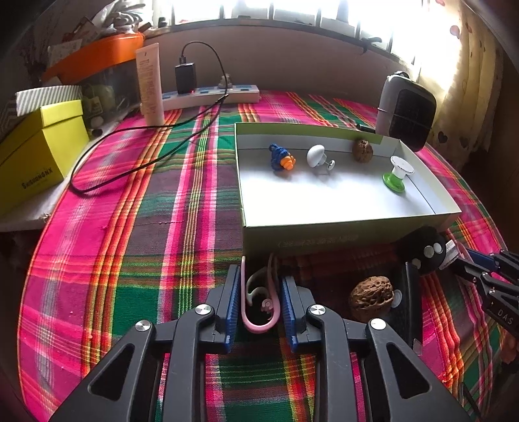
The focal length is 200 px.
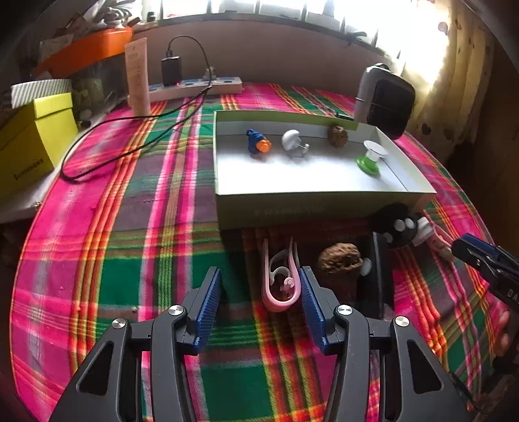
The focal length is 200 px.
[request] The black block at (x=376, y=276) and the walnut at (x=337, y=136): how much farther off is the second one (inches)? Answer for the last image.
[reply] 4.8
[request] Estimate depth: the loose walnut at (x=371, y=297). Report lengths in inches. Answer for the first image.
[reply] 3.8
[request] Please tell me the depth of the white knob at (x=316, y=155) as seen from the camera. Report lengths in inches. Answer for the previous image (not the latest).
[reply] 7.5
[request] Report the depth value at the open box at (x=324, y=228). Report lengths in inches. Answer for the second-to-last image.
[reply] 4.5
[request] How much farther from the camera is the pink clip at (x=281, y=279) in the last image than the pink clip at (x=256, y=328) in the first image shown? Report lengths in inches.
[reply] 1.1
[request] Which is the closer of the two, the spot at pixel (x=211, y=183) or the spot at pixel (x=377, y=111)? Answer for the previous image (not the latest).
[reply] spot at pixel (x=211, y=183)
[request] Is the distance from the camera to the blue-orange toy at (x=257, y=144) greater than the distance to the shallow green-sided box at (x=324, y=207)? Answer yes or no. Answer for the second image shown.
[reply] yes
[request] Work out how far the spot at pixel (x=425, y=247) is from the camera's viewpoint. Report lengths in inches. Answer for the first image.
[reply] 4.8
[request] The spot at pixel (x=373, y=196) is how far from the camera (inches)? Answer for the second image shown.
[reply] 5.7
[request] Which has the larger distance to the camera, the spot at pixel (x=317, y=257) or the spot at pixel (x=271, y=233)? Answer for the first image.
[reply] spot at pixel (x=317, y=257)
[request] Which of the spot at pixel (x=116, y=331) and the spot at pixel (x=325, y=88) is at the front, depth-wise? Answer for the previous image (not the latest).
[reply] spot at pixel (x=116, y=331)
